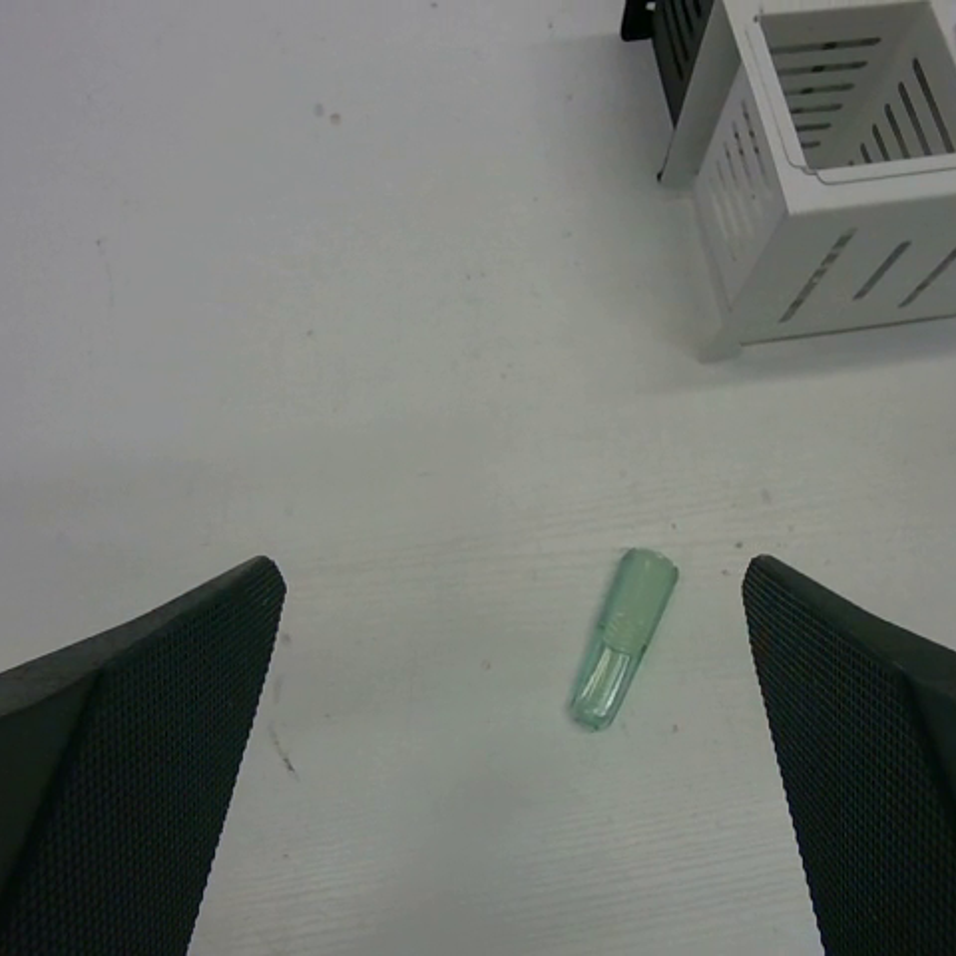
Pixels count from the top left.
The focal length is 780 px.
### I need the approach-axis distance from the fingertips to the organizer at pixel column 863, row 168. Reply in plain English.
Along where the gripper points, the separation between its tips and the organizer at pixel column 863, row 168 is 19.7 cm.

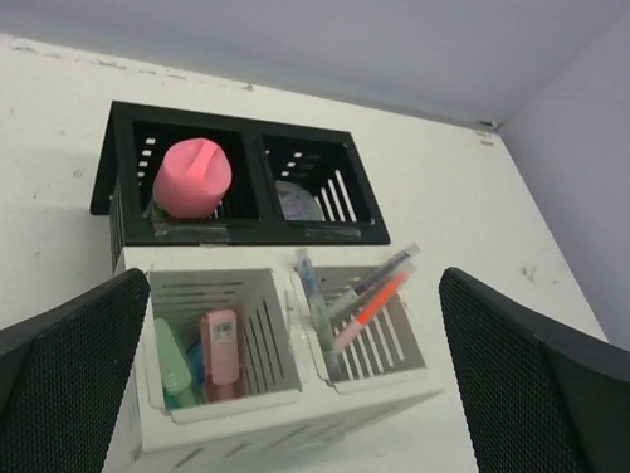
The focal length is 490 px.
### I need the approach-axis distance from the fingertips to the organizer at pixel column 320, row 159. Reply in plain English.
Along where the gripper points, the separation between its tips and the organizer at pixel column 320, row 159 is 23.0 cm.

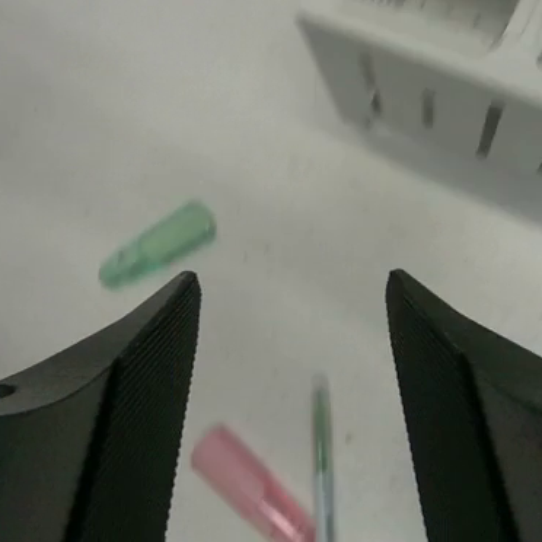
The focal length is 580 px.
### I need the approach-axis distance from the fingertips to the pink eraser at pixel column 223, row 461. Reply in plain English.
Along where the gripper points, the separation between its tips and the pink eraser at pixel column 223, row 461 is 1.5 cm.

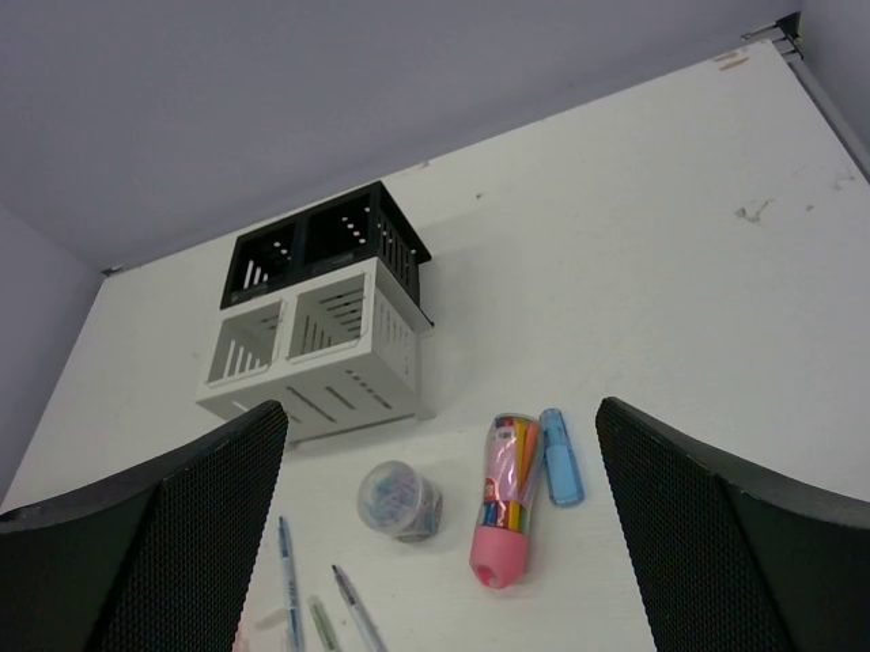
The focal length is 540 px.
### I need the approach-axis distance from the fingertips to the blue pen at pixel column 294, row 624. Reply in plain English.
Along where the gripper points, the separation between its tips and the blue pen at pixel column 294, row 624 is 2.1 cm.

